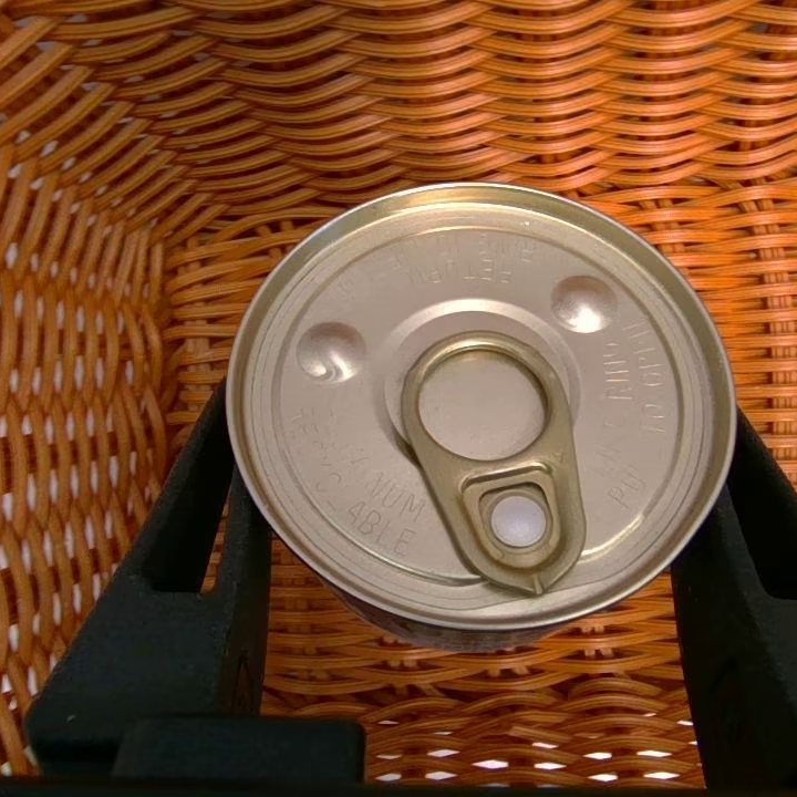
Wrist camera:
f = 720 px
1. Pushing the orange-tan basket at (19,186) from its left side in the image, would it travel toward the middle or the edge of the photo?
the middle
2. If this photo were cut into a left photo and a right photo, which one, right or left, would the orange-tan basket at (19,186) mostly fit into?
left
